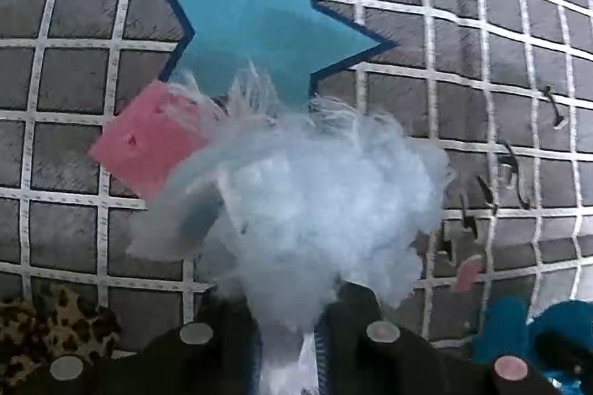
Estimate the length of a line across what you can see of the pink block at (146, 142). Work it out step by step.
Real size ≈ 4.9 cm
Opposite edges: (113, 176), (191, 99)
Apparent size = sqrt((191 - 113)^2 + (176 - 99)^2) = 110 px
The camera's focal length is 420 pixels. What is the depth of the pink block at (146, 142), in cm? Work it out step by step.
Distance from the camera = focal length * real size / apparent size = 420 * 4.9 / 110 = 18.7 cm
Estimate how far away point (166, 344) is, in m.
0.08
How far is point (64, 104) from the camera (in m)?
0.19
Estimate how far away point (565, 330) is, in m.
0.18
